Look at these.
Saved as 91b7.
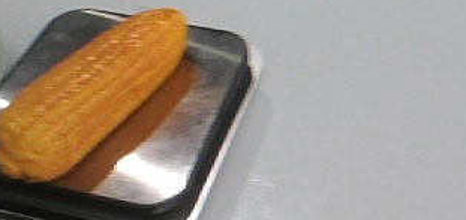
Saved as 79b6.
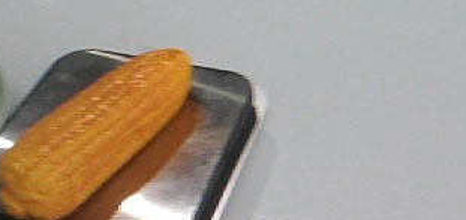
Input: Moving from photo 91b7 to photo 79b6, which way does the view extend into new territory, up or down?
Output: up
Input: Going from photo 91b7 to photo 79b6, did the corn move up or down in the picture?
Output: down
